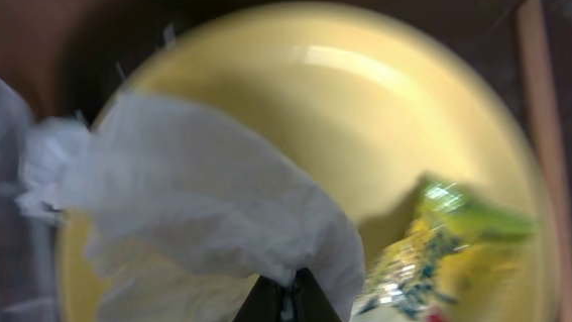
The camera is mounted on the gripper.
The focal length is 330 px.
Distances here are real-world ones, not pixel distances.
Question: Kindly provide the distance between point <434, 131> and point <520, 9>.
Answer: 0.096 meters

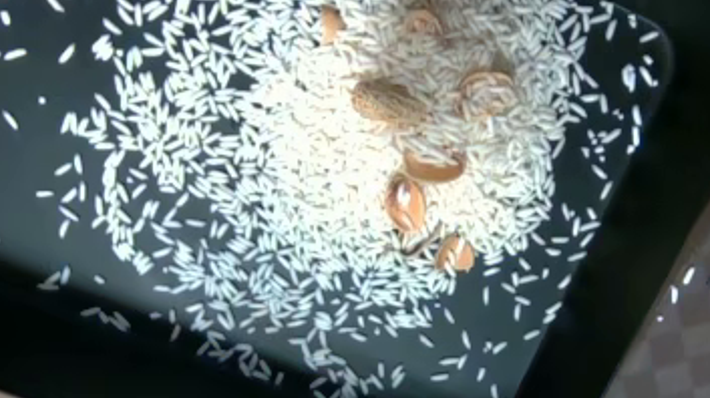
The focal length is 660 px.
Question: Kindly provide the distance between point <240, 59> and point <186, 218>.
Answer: 0.056 meters

